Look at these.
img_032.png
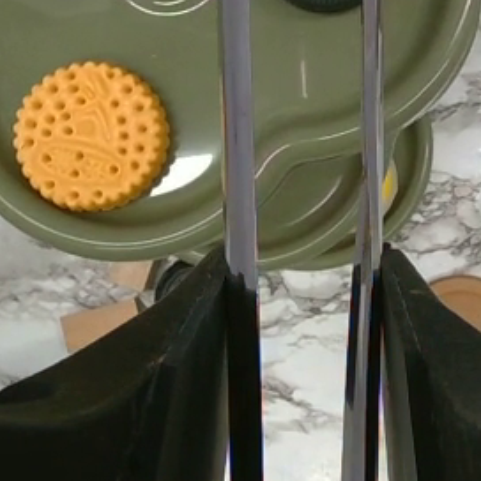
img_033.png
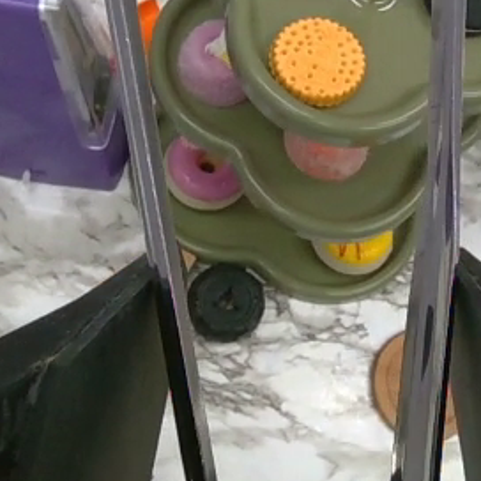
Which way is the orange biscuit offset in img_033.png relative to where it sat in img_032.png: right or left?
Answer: Right
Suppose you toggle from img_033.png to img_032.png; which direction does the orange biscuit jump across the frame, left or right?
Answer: Left
